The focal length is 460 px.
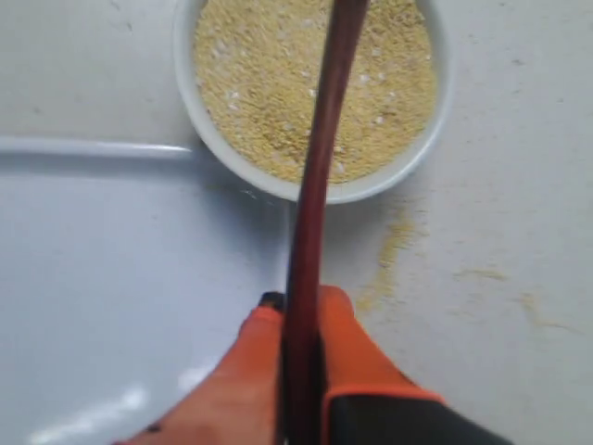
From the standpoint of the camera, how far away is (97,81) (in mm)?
232

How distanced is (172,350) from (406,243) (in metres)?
0.14

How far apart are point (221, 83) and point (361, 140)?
0.07m

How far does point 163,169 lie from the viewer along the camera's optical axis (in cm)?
23.5

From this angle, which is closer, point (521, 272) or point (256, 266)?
point (256, 266)

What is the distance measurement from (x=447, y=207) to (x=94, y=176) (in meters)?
0.20

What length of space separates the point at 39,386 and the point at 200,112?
0.516 ft

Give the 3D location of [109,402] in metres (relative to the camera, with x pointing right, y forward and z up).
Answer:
(-0.093, 0.232, -0.100)

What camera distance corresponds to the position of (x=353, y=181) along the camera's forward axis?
0.21m

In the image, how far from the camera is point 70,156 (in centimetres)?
22.5

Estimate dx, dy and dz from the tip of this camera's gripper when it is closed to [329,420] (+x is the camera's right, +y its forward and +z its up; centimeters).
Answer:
(0.3, -5.5, 0.3)

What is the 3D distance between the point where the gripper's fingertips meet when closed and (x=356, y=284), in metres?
0.14

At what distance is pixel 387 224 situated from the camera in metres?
0.26

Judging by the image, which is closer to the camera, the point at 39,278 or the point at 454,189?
the point at 39,278

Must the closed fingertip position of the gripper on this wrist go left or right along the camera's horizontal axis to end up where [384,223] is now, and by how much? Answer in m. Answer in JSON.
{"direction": "right", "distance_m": 0.050}

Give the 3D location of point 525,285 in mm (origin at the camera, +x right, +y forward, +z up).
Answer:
(136, 272, -48)

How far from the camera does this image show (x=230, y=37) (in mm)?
202

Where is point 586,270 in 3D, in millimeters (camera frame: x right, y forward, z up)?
(176, 278, -40)

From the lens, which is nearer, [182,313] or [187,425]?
[187,425]

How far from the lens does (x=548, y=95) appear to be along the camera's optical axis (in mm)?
283

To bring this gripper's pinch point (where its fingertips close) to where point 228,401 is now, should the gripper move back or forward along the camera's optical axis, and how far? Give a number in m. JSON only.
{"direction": "back", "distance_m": 0.050}

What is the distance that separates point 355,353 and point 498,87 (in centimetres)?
24.3

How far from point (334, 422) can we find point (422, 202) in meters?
0.22

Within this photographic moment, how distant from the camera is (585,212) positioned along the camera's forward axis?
281 mm

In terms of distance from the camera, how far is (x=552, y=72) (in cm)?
28.4

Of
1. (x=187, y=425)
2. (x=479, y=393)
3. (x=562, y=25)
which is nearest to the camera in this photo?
(x=187, y=425)

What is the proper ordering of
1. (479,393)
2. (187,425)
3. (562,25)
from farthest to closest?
(562,25) > (479,393) > (187,425)
